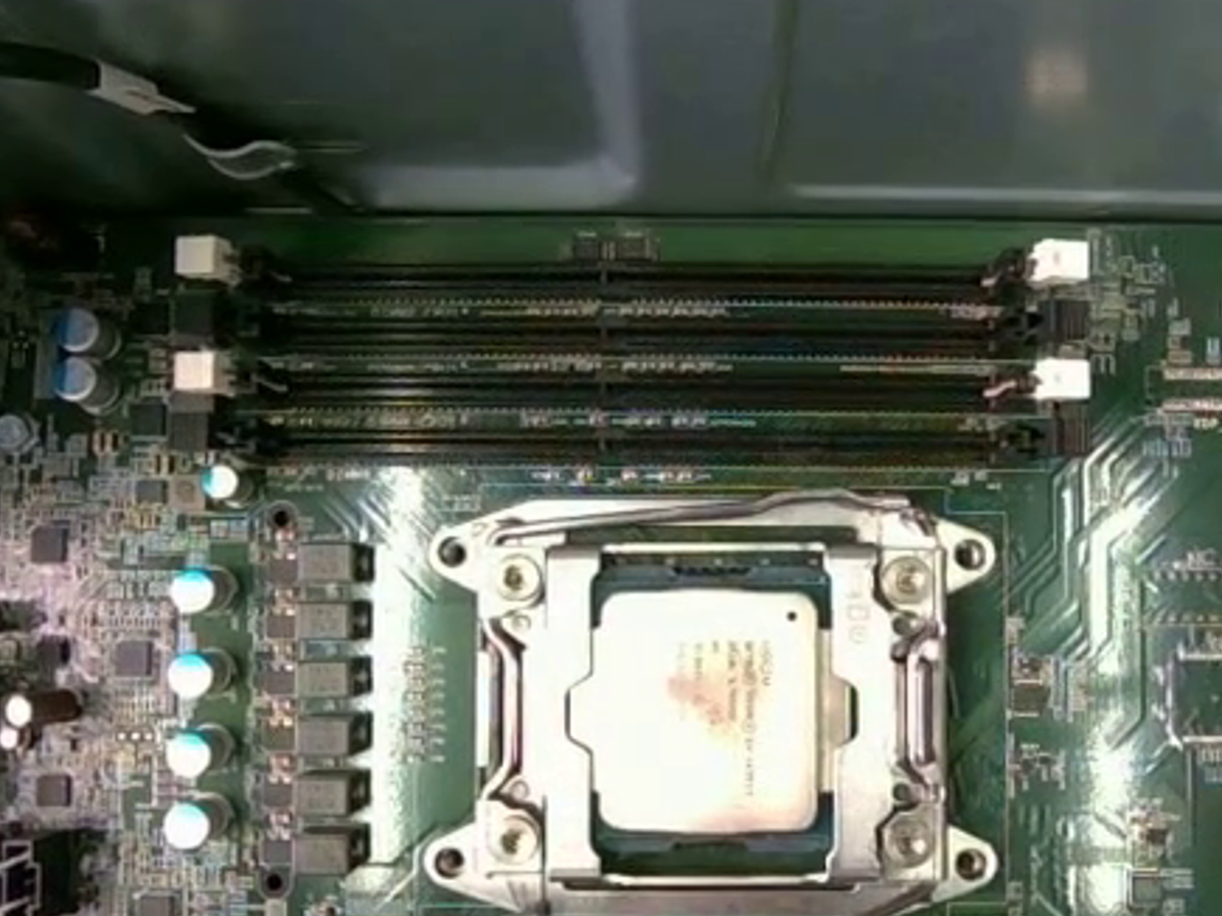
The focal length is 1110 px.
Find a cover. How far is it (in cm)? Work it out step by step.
Pixel: (908, 715)
Edges: (478, 706), (945, 706)
Span in the image = 945 - 478 = 467 px
Real span ≈ 8.3 cm
Depth = focal length × real span / span in the image = 1110 × 8.3 / 467 = 19.7 cm
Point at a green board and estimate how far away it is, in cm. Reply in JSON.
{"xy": [1155, 799], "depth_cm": 20.2}
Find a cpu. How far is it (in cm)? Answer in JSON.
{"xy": [706, 715], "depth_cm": 19.4}
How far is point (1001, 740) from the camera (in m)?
0.202
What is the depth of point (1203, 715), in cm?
20.3
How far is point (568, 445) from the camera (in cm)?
20.3
